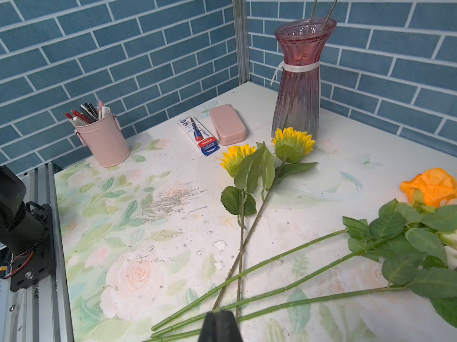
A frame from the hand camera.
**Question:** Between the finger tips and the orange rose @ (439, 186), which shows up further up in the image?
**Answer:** The orange rose @ (439, 186).

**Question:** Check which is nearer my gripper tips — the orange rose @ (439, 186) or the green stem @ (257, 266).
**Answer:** The green stem.

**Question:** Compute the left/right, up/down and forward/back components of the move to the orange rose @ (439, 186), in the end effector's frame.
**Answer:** Right 33.1 cm, down 4.1 cm, forward 23.4 cm.

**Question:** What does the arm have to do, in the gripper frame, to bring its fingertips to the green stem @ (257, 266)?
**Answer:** Right 6.1 cm, down 14.2 cm, forward 18.3 cm.

